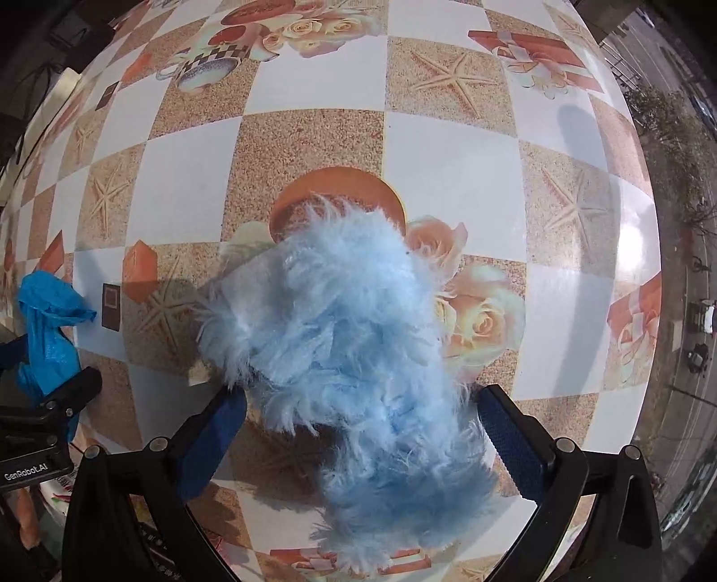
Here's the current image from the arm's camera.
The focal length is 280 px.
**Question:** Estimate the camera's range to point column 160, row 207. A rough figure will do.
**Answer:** 10 centimeters

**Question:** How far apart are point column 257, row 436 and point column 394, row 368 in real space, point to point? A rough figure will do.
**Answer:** 8 centimeters

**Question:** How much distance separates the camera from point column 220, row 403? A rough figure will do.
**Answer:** 9 centimeters

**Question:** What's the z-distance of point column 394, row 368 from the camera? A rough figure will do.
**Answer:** 8 centimeters

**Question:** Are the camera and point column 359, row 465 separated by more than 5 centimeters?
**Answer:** yes

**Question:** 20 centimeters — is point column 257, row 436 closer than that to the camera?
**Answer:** yes

